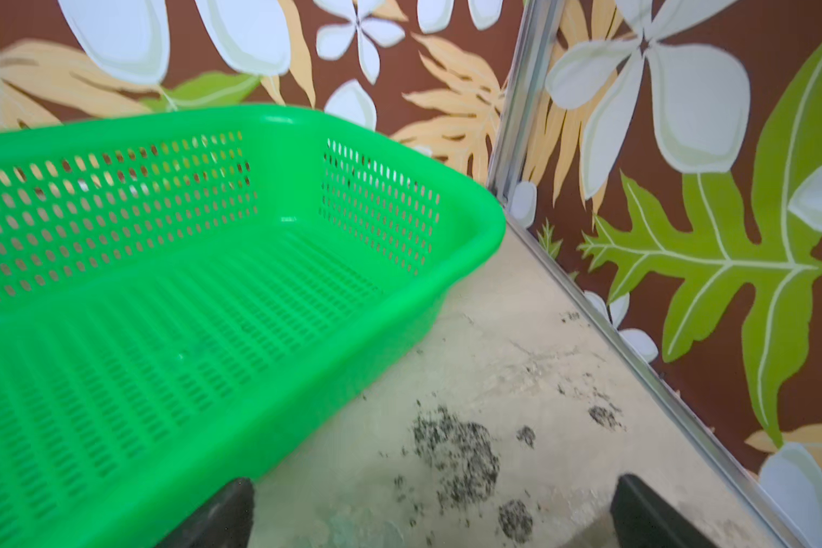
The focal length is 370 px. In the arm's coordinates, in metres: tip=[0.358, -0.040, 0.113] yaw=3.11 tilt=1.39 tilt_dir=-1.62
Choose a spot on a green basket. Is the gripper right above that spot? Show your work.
Green basket: at (174, 277)
Where the gripper would land: below the image
Error right in the image ≈ -0.192 m
Error up in the image ≈ 0.182 m
Image right, in the arm's axes = (cos(yaw), sin(yaw)) = (cos(3.11), sin(3.11)) = (-1.000, 0.032)
Image up, in the arm's axes = (-sin(yaw), cos(yaw)) = (-0.032, -1.000)
Move = error right · image right + error up · image up = -0.192 · (-1.000, 0.032) + 0.182 · (-0.032, -1.000) = (0.186, -0.188) m
New position = tip + move = (0.358, -0.040) + (0.186, -0.188) = (0.544, -0.228) m
Length of the move = √(0.186² + (-0.188)²) = 0.264 m
Lined up (within 0.02 m)? 0.264 ≥ 0.02, so no
